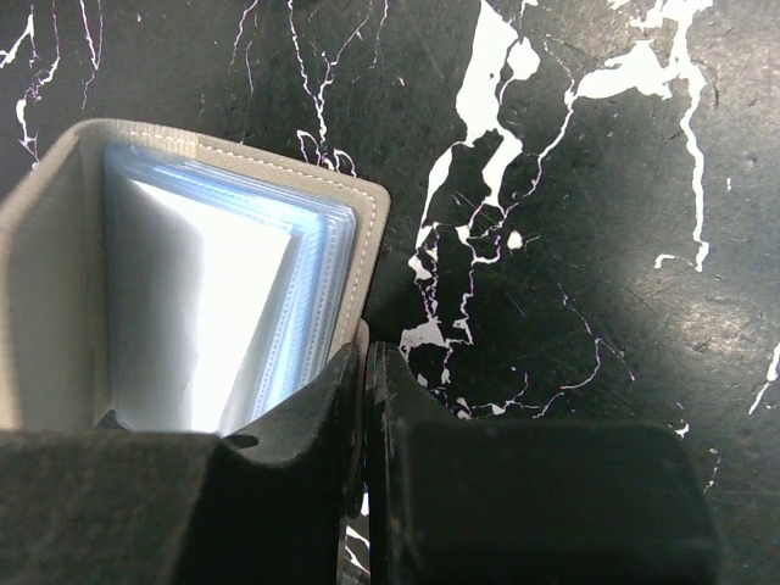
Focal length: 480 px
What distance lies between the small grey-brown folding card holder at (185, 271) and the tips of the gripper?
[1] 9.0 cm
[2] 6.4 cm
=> [2] 6.4 cm
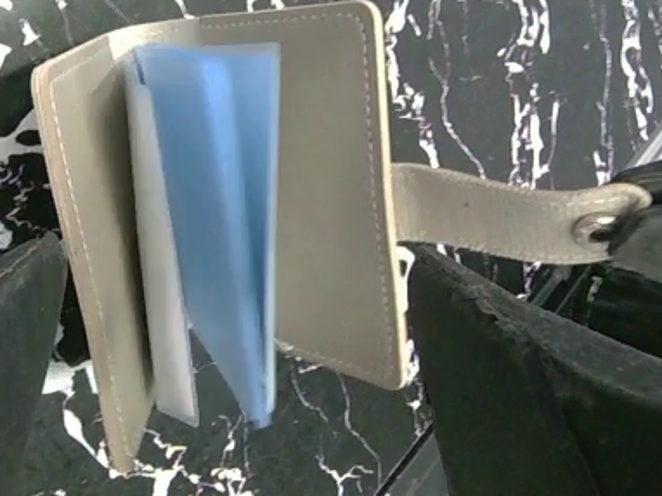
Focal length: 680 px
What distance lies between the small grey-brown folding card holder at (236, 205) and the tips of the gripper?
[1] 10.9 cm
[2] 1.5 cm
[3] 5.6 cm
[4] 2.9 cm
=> [2] 1.5 cm
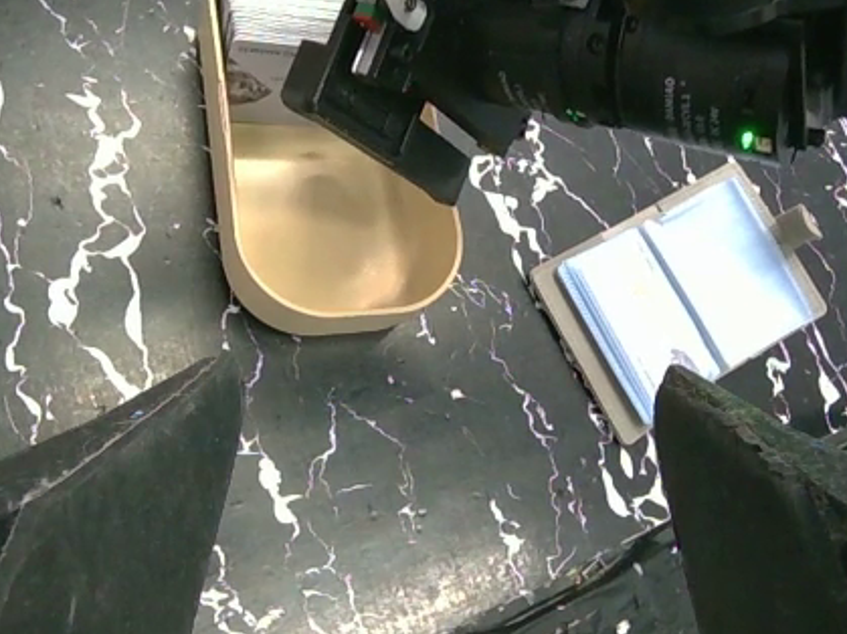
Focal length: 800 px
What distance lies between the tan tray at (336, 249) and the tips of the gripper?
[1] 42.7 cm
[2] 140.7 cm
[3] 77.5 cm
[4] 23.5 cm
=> [4] 23.5 cm
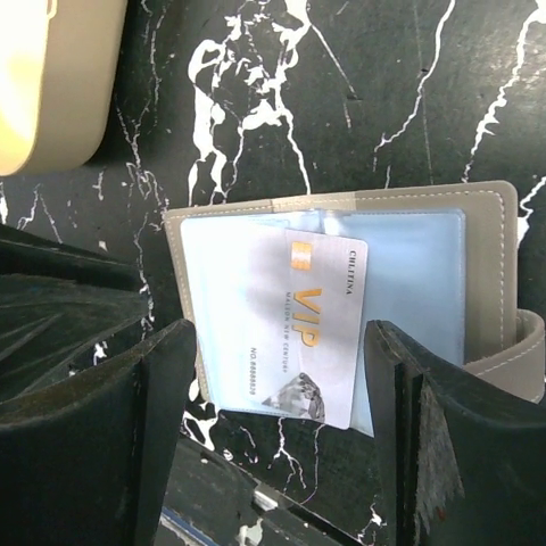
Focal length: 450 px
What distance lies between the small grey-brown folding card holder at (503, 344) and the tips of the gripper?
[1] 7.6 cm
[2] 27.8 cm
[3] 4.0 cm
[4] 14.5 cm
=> [1] 7.6 cm
